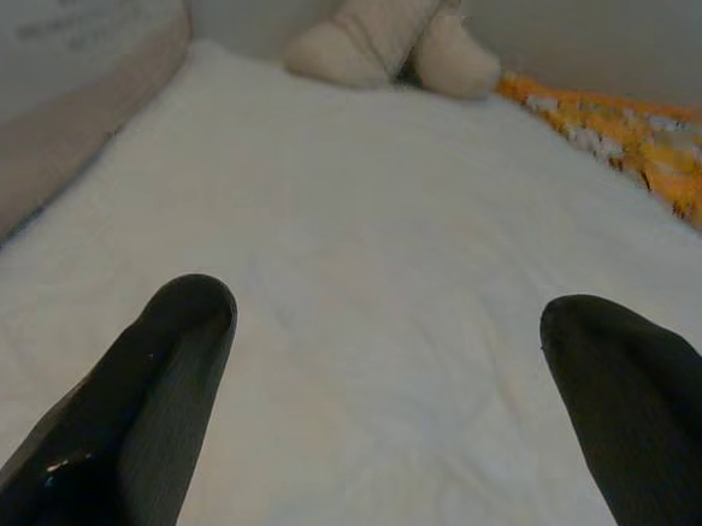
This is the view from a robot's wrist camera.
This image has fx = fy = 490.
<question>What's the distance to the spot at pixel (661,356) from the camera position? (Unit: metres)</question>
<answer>0.074 metres</answer>
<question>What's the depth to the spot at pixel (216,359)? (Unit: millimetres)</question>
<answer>93 millimetres</answer>
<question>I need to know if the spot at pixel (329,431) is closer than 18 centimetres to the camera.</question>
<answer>no</answer>
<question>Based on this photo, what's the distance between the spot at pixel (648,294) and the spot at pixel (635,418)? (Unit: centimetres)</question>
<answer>53.0 centimetres</answer>
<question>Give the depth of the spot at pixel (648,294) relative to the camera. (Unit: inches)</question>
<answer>20.7 inches</answer>
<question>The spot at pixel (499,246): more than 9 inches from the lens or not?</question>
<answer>yes</answer>
